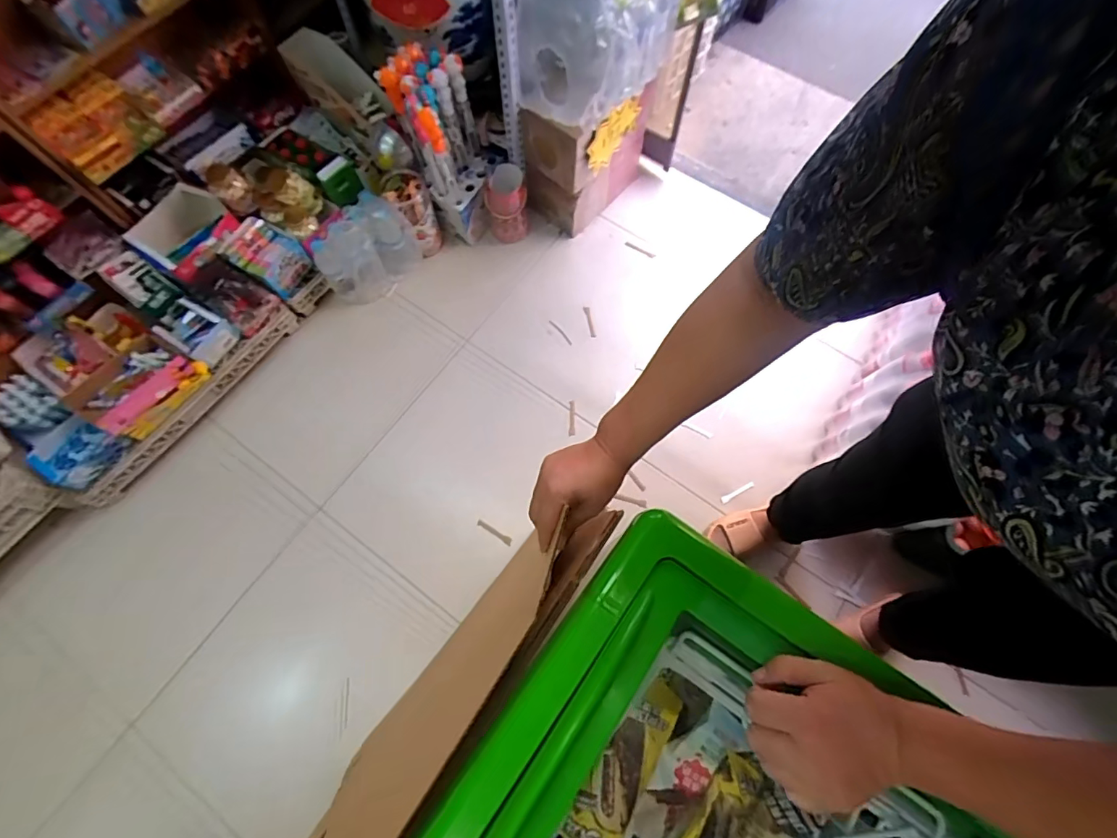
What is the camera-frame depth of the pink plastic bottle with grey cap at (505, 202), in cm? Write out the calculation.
Edge pixels: (504, 163), (506, 243)
Real size across the view ≈ 23.8 cm
Size in pixels = sqrt((506 - 504)^2 + (243 - 163)^2) = 80 px
Focal length ≈ 490 px
Depth = focal length * real size / size in pixels = 490 * 23.8 / 80 = 145.8 cm
